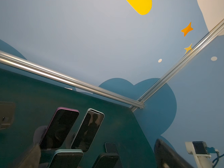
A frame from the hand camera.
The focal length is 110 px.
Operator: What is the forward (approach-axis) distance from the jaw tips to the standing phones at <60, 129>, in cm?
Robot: approximately 17.4 cm
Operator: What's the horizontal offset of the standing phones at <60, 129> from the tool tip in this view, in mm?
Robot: left by 102 mm
